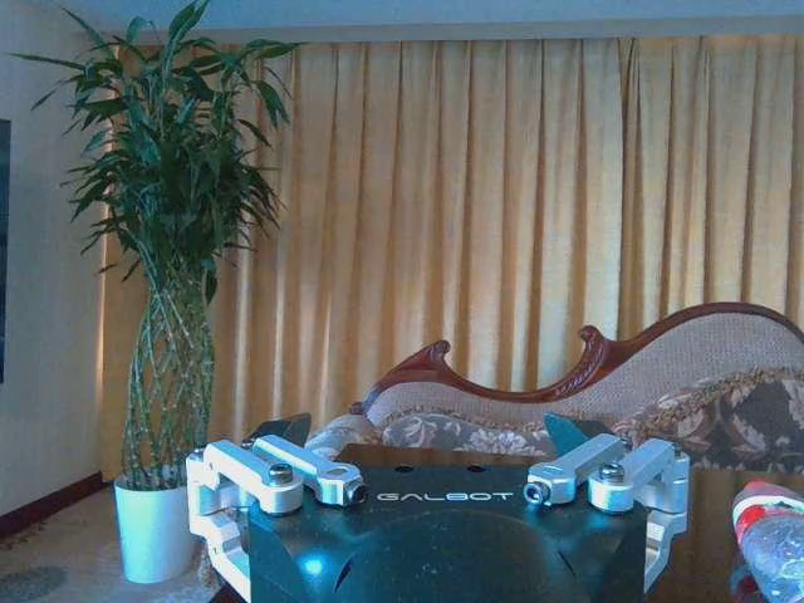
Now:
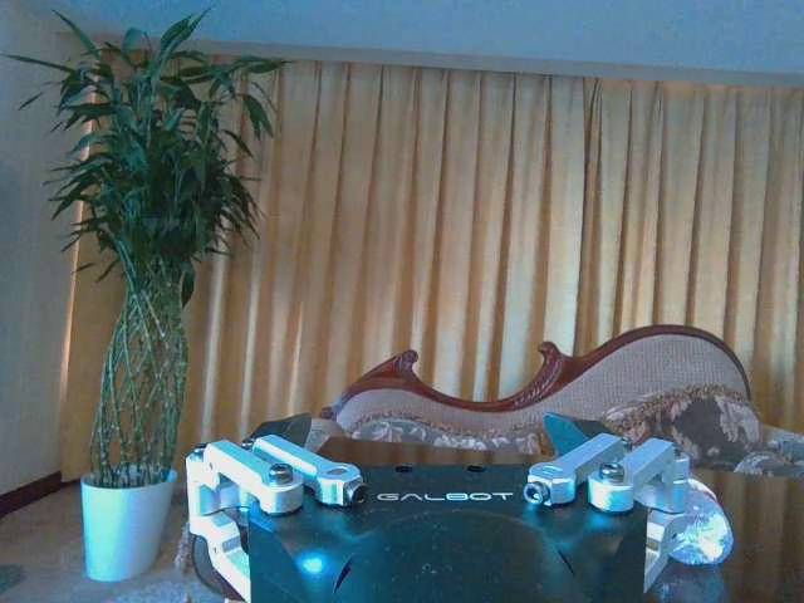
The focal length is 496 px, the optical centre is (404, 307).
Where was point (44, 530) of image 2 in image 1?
[86, 531]
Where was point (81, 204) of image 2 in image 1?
[99, 204]
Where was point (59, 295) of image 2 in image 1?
[90, 298]
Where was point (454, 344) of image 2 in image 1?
[488, 332]
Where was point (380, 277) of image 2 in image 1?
[407, 264]
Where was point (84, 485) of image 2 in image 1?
[117, 487]
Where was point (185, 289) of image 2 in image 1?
[208, 286]
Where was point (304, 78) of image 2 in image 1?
[321, 61]
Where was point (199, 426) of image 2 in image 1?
[231, 426]
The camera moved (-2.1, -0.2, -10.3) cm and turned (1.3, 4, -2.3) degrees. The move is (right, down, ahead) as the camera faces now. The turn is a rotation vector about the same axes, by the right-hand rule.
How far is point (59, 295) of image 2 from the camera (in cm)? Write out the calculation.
In image 1: (90, 298)
Lens distortion: small
With the camera's turn undone = (90, 298) rotated by (-1.3, -4, 2.3) degrees = (40, 295)
Disparity in x = 40 - 59 = -19 px
Pixels from centre = 40 - 404 = -364 px
Depth = (focal length * move right - pixels from centre * move ahead) / disparity = (496 * (-2.1) - (-364) * (-10.3)) / (-19) = (-1041.6 - 3749.2) / (-19) = -4790.8 / (-19) = 252.1 cm
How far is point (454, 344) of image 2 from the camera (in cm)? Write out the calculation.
In image 1: (488, 332)
Lens distortion: small
With the camera's turn undone = (488, 332) rotated by (-1.3, -4, 2.3) degrees = (452, 346)
Disparity in x = 452 - 454 = -2 px, too small to triangulate
Depth ≈ 253.5 cm
